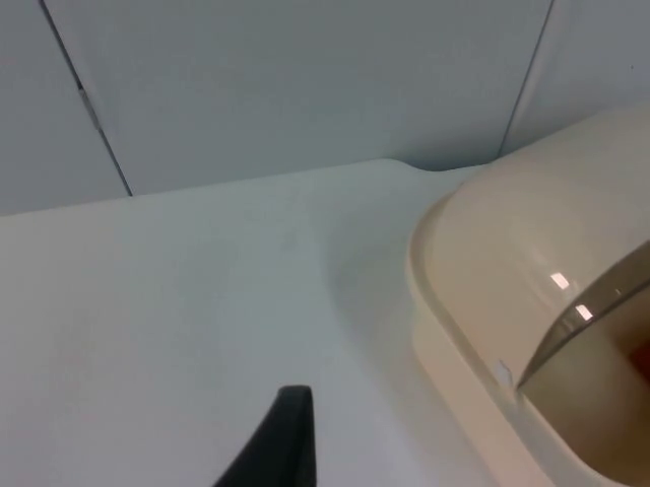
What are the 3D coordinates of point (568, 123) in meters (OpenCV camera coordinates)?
(0.261, -0.144, 0.685)

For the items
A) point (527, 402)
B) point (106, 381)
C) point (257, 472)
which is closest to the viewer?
point (257, 472)

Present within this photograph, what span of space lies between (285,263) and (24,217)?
267 mm

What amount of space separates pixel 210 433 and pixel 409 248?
0.22m

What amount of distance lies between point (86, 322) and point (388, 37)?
14.34 inches

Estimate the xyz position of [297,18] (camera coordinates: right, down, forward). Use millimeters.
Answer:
(-25, -186, 492)

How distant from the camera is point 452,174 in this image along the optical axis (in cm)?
65.6

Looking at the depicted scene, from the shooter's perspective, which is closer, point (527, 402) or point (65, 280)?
point (527, 402)

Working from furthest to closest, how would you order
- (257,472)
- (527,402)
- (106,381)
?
(106,381) → (527,402) → (257,472)

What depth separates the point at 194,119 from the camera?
562mm

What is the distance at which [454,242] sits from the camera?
1.320 feet

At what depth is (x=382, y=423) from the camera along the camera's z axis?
1.676 ft

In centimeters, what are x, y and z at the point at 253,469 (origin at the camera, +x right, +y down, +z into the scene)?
(-1.1, 3.0, 8.7)

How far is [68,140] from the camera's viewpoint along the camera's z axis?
553 millimetres

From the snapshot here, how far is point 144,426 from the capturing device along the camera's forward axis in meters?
0.51

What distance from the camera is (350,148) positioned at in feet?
2.11

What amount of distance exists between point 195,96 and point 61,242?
0.20 m

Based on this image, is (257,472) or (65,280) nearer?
(257,472)

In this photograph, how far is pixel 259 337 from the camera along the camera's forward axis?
0.55 m

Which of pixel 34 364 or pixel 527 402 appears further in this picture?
pixel 34 364

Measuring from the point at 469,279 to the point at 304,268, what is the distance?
0.765 feet

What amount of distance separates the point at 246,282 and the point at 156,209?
129 mm

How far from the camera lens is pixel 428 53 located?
55.4 centimetres
